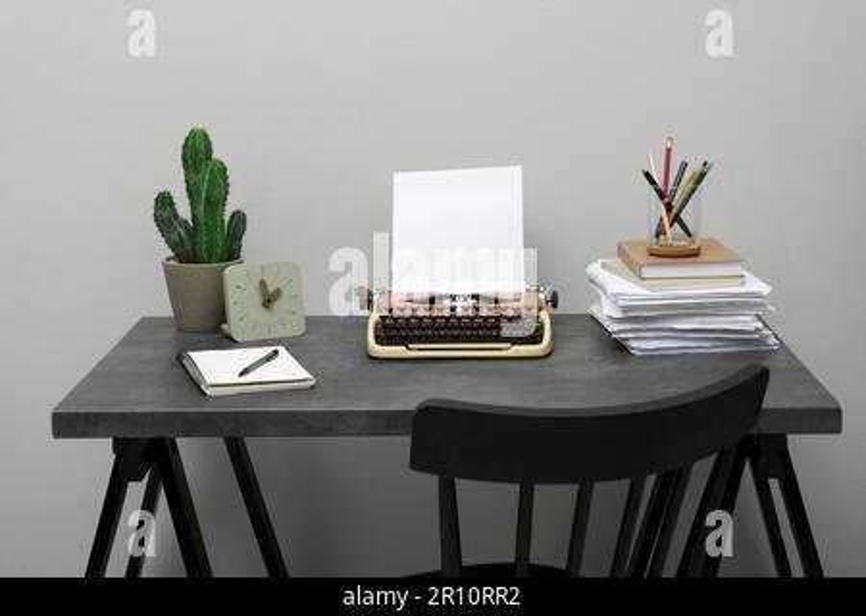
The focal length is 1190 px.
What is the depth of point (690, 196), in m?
1.876
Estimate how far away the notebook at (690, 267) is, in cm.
181.1
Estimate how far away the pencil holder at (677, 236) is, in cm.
188.8
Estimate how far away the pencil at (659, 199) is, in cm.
189.2
